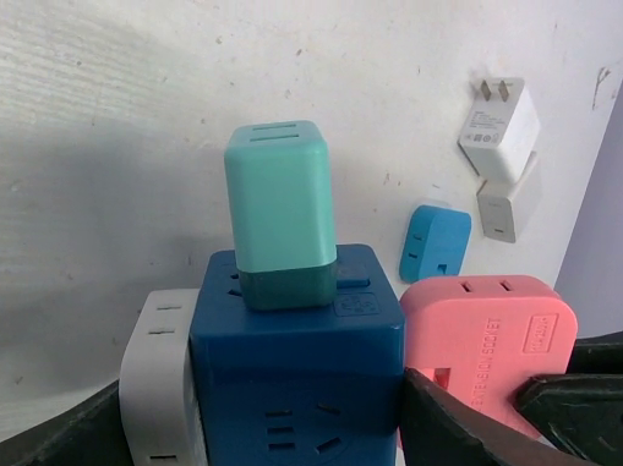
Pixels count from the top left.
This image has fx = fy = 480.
Prompt: Sweeping your gaze up the frame from its lower edge, which would you notice first, the white adapter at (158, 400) or the teal plug at (277, 164)? Return JSON.
Response: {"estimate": "the white adapter"}

Prompt: Using clock directions with 12 straight ahead, is the white adapter nearer 3 o'clock or 9 o'clock for someone in front of the camera facing it? Return JSON.
Response: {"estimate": "3 o'clock"}

Prompt: Once the image is turned upside down by a half-turn rotation, is the white adapter on the left or right of the teal plug at (277, 164)? Return JSON.
Response: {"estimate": "right"}

Prompt: A cursor meant for the white plug at (506, 204) was placed on the teal plug at (277, 164) by mistake. Which direction, as seen in this photo, corrects it: right or left? Return JSON.
Response: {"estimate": "right"}

Prompt: If I drag the blue cube socket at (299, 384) straight toward the white plug at (506, 204), which way does it move in the image, left or right? Return JSON.
Response: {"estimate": "right"}

Prompt: If a function returns true when its first argument is farther from the camera, does `check(the teal plug at (277, 164), the white plug at (506, 204))` return true? Return JSON.
Response: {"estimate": "no"}

